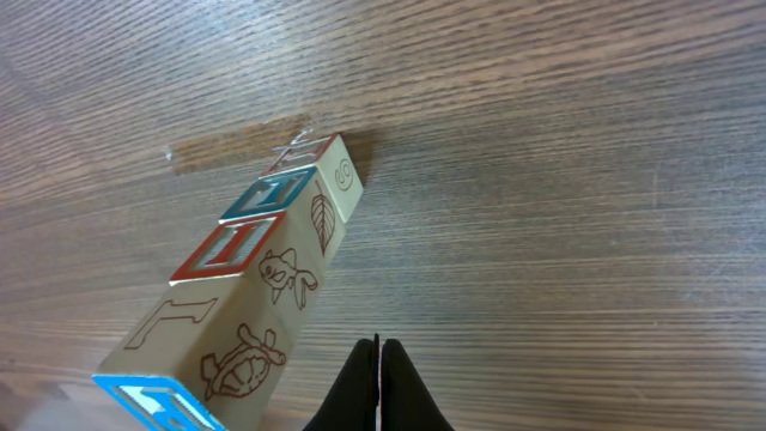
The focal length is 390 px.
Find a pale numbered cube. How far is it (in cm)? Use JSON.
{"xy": [323, 153], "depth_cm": 15.6}
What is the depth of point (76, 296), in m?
0.32
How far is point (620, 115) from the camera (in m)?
0.14
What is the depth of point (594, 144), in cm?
14.9
